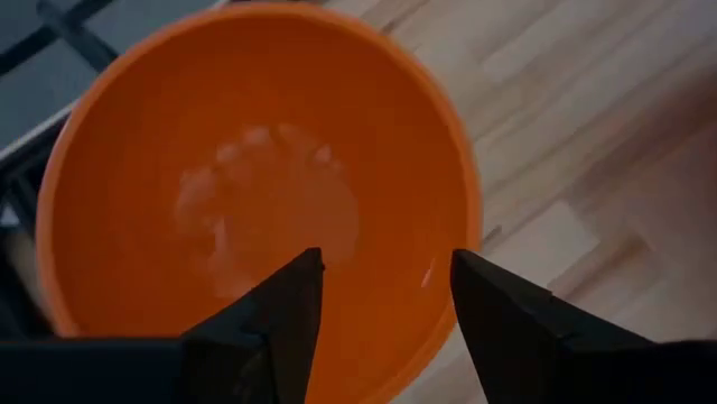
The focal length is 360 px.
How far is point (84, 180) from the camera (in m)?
0.185
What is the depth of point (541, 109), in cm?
28.1
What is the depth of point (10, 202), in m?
0.265
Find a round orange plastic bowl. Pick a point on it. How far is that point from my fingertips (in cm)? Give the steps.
Where the fingertips would meet: pixel (395, 269), depth ≈ 11.0 cm
Round orange plastic bowl: pixel (262, 141), depth ≈ 23.9 cm
Ahead = object depth − fingertip depth = 23.9 − 11.0 = 12.9 cm
Right of the fingertips ≈ -7.5 cm
Down from the fingertips ≈ -6.1 cm
Total distance = √(ahead² + right² + down²) = √(12.9² + (-7.5)² + (-6.1)²) = 16.1 cm
